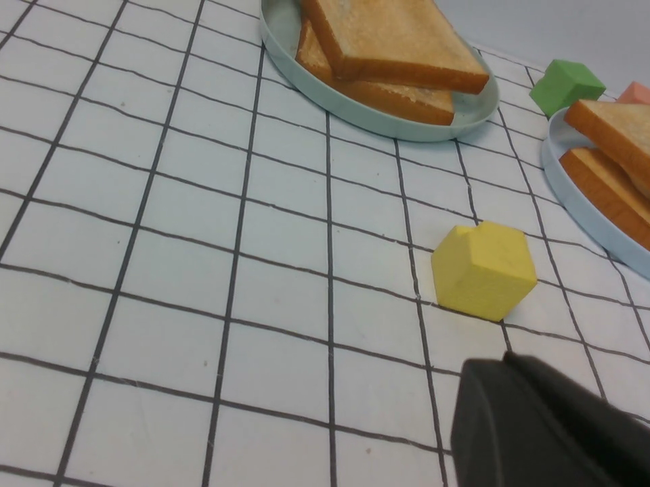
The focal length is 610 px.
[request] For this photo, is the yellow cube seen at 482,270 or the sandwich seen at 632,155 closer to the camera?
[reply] the yellow cube
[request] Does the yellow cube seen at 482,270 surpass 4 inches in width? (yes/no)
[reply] no
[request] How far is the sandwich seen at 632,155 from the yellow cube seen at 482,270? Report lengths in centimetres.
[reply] around 19.9 centimetres
